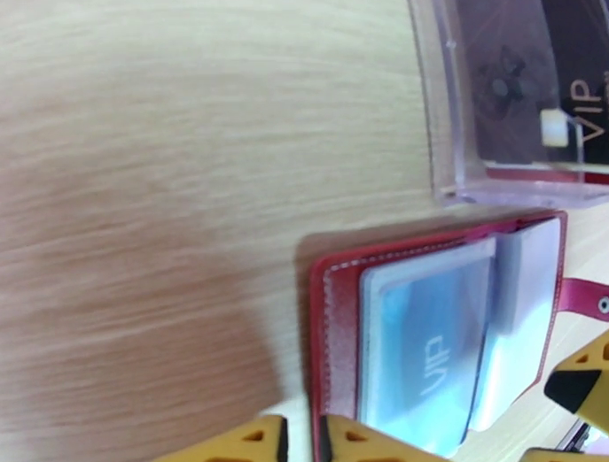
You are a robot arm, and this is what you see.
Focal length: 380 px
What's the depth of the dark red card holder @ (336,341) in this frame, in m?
Its depth is about 0.098 m.
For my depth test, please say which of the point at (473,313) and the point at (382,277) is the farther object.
The point at (473,313) is deeper.
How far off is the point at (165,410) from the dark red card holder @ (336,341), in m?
Close to 0.050 m.
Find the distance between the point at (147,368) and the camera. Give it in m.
I'd say 0.079 m.
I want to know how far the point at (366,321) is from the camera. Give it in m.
Depth: 0.095 m.
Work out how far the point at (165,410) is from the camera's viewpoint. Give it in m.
Roughly 0.082 m from the viewpoint.
